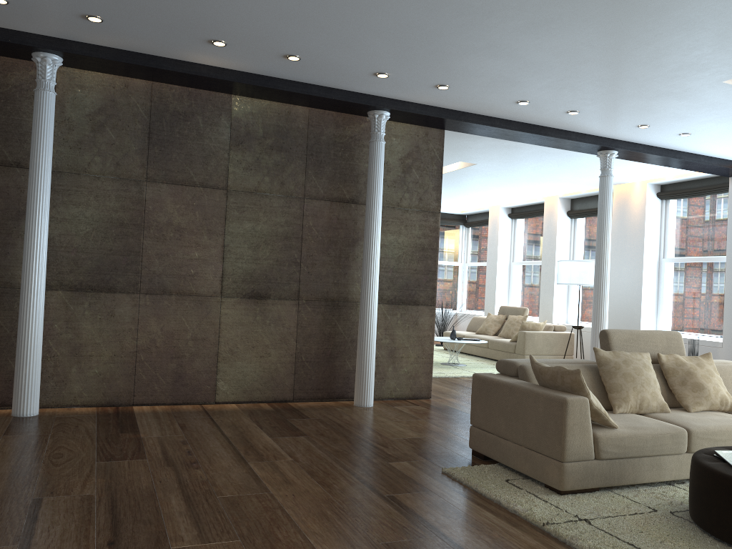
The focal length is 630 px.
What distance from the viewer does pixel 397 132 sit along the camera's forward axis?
21.7ft

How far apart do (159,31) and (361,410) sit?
366 cm

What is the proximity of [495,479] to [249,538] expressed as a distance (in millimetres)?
1696

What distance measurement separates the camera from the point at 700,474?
10.6 ft

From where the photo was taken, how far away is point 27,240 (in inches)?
198

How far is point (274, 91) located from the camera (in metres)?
5.77

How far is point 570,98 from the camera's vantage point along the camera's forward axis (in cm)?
583

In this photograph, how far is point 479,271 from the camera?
14.6m

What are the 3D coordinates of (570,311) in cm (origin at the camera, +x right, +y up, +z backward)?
(378, -68, -1170)

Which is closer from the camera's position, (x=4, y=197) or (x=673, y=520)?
(x=673, y=520)

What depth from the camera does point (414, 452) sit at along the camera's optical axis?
14.9ft

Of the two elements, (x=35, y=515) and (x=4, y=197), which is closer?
(x=35, y=515)

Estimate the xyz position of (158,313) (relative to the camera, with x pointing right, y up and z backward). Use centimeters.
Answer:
(-187, -35, -570)

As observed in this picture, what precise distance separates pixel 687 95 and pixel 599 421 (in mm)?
3326

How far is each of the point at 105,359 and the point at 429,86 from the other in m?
3.75

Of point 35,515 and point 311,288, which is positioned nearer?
point 35,515

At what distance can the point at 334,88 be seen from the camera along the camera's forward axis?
590 cm

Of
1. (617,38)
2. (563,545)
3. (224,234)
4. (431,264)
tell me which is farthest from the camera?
(431,264)

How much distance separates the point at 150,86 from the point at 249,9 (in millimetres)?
1799

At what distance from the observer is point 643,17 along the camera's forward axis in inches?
161

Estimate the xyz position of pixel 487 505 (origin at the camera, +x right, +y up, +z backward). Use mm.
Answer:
(673, -1273, -3500)

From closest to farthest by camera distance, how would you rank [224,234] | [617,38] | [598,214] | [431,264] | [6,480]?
[6,480] < [617,38] < [224,234] < [431,264] < [598,214]

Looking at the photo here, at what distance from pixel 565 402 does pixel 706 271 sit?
264 inches
